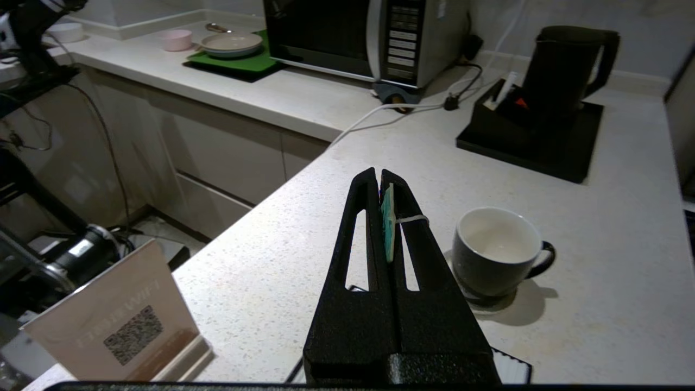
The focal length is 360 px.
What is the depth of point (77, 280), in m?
0.983
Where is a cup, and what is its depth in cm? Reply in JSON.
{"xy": [498, 248], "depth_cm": 43.5}
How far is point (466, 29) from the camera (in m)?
1.060
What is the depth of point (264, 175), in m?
1.072
